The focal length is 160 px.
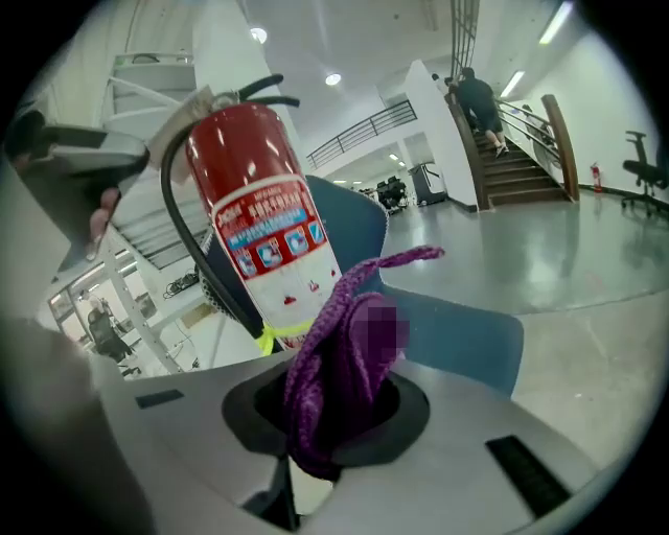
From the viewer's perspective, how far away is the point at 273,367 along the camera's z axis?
73 mm

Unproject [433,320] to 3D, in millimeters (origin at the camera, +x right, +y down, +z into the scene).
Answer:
(212, 106, 289)

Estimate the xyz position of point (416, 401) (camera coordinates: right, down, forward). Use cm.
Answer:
(3.5, 5.5, 4.9)

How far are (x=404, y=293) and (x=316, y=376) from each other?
0.395m

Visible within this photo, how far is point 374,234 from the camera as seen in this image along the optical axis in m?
0.387

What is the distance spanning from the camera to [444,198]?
3049mm

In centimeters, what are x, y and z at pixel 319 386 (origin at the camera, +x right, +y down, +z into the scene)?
(-0.6, 5.7, 6.7)

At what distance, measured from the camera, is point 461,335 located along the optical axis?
0.229 meters

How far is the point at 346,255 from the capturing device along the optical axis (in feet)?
1.191

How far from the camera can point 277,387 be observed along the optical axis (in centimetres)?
6.5

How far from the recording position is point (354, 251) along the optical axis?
0.370m

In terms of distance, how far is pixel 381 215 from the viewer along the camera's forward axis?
38.5cm

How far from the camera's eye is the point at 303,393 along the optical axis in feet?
0.207
